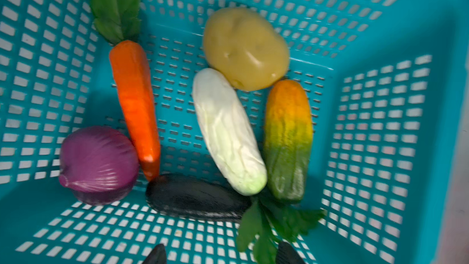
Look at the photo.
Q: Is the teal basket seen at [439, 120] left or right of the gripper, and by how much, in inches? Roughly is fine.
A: 7 inches right.
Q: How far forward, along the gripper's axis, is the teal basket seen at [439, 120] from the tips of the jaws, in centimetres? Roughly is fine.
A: Around 7 centimetres.
